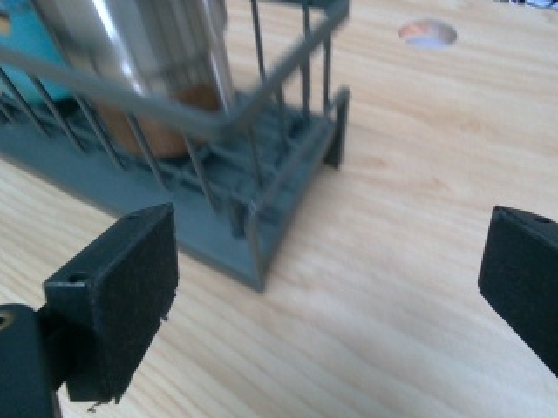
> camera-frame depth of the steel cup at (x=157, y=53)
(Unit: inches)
5.5
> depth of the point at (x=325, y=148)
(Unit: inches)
7.8
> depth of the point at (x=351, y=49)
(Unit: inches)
12.4
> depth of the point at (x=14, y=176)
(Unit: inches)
9.7
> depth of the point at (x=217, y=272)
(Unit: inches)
7.6
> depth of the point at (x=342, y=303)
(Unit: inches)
6.9
